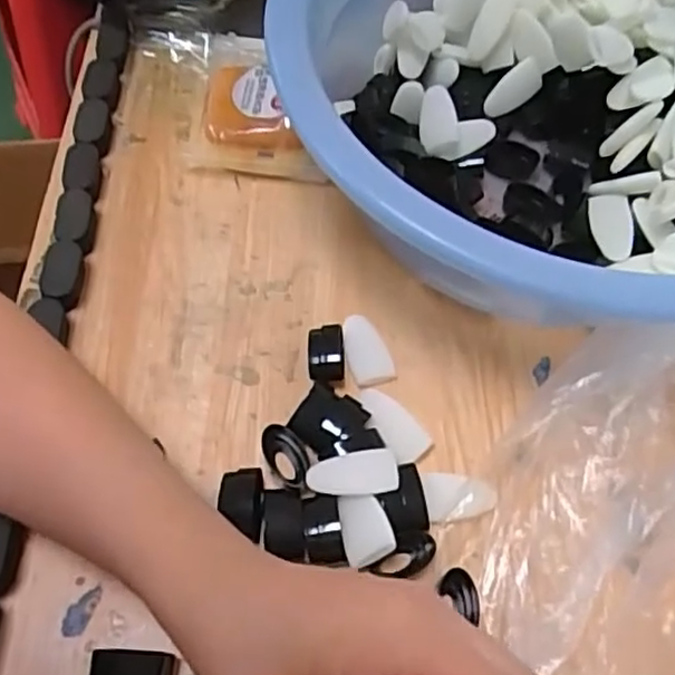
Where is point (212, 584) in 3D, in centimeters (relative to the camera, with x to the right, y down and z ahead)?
(-4.1, 8.0, 23.5)

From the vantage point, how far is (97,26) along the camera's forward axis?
1.686ft

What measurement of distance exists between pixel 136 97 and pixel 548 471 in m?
0.366

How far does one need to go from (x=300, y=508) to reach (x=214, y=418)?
0.069 metres

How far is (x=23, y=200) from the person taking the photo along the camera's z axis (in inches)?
36.02

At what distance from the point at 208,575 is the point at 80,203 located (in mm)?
265

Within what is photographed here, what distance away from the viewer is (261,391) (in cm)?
39.1

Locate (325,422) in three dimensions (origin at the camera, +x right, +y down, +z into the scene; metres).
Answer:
(-0.006, 0.043, 0.368)

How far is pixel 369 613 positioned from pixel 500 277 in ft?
0.522

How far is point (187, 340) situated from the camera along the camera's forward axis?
0.401 metres

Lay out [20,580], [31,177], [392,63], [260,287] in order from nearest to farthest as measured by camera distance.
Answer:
[20,580], [260,287], [392,63], [31,177]

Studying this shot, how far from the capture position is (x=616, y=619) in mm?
337

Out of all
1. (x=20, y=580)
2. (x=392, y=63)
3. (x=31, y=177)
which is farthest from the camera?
(x=31, y=177)

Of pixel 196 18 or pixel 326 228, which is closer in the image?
pixel 326 228

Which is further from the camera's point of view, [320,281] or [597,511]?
[320,281]

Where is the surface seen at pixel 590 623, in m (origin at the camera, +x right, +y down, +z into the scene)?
(0.116, 0.131, 0.332)

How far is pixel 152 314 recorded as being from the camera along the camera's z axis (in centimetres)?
40.7

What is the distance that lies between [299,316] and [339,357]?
3.9cm

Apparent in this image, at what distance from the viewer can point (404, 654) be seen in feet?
0.670

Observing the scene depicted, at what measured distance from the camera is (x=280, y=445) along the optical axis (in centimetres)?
36.9

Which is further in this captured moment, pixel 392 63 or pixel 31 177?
pixel 31 177

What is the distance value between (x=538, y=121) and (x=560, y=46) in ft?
0.192

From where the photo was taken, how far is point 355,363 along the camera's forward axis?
0.398 meters
